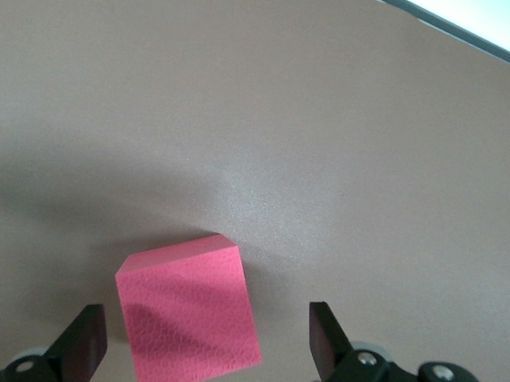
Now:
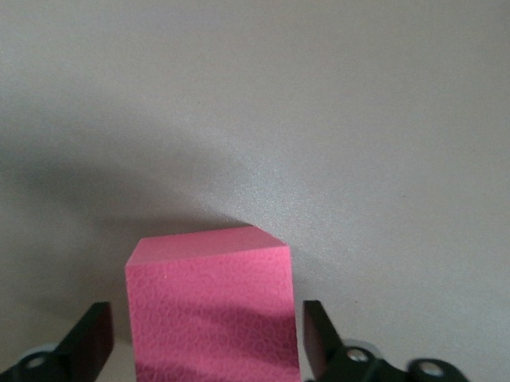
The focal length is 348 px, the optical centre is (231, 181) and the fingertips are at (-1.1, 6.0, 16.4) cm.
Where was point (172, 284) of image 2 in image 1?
[151, 284]
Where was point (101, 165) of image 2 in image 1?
[91, 199]
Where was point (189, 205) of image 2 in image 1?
[166, 224]
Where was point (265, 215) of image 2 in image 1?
[229, 224]
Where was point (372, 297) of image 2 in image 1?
[326, 281]
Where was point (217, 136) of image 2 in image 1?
[182, 165]
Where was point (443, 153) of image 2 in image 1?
[370, 156]
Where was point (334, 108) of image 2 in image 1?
[276, 130]
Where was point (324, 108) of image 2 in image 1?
[267, 131]
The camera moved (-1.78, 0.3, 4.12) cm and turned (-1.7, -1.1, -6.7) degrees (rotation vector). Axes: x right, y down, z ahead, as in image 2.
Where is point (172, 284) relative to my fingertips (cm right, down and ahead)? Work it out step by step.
Match in image 1: (151, 284)
Lens distortion: small
Without the rotation = (151, 284) rotated by (1.7, 1.1, 6.7) degrees = (148, 263)
Disparity in x = 148 - 172 = -24 px
Pixels from centre = 148 - 231 = -83 px
Depth = (focal length × move right - pixels from centre × move ahead) / disparity = (348 × (-1.78) - (-83) × 4.12) / (-24) = (-619.44 - (-341.96)) / (-24) = -277.48 / (-24) = 11.6 cm
Right of the camera = (x - centre x) × depth / focal length = (172 - 231) × 11.6 / 348 = -2.0 cm
Down from the camera = (y - centre y) × depth / focal length = (284 - 181) × 11.6 / 348 = 3.4 cm
From the fingertips = (right, down, depth) - fingertips = (-2.0, 3.4, 11.6) - (-1.1, 6.0, 16.4) = (-0.9, -2.6, -4.8) cm
Would the fingertips close on that exact spot? no
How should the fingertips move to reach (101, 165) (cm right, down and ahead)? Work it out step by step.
Match in image 1: (91, 199)
Lens distortion: small
Without the rotation = (91, 199) rotated by (1.7, 1.1, 6.7) degrees = (98, 173)
Disparity in y = 173 - 165 = 8 px, too small to triangulate
Depth ≈ 17.2 cm
Right of the camera = (x - centre x) × depth / focal length = (101 - 231) × 17.2 / 348 = -6.4 cm
Down from the camera = (y - centre y) × depth / focal length = (165 - 181) × 17.2 / 348 = -0.8 cm
From the fingertips = (right, down, depth) - fingertips = (-6.4, -0.8, 17.2) - (-1.1, 6.0, 16.4) = (-5.3, -6.8, 0.8) cm
Would the fingertips close on that exact spot? no
